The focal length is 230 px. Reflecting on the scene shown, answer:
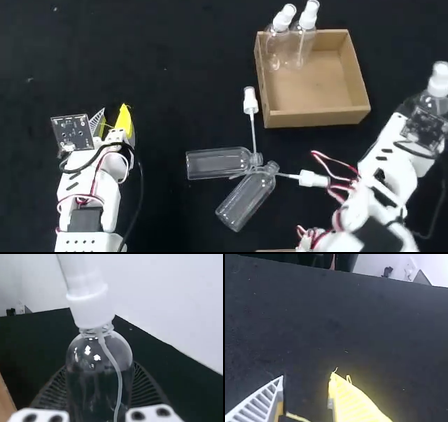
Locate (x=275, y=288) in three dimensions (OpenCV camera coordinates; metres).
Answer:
(-0.091, -0.074, 0.346)

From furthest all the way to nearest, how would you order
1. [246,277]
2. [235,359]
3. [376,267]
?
[376,267] → [246,277] → [235,359]

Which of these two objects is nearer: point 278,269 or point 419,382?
point 419,382

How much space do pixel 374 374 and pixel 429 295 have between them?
0.767ft

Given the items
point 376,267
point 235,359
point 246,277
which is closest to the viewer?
point 235,359

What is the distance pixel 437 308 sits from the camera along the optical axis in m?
0.411

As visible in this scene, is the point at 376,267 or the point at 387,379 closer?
the point at 387,379

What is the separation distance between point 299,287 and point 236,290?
9.3cm

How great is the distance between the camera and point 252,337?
266mm

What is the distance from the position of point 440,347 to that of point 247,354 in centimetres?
25.3

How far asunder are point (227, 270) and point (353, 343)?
0.224m

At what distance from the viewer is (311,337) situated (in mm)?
290

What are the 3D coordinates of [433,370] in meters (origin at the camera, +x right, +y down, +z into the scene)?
(0.117, 0.040, 0.301)

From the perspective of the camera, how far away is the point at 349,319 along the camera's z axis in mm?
335

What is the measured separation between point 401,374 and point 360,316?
104mm

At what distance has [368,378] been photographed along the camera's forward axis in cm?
26.5

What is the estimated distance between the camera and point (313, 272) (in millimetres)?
402

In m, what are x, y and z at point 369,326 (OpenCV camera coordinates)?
(0.045, -0.016, 0.334)

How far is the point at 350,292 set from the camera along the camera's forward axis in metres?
0.384

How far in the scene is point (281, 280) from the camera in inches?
14.41

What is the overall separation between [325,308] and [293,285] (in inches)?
2.67

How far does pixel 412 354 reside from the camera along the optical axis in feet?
1.026

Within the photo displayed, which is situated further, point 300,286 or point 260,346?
point 300,286
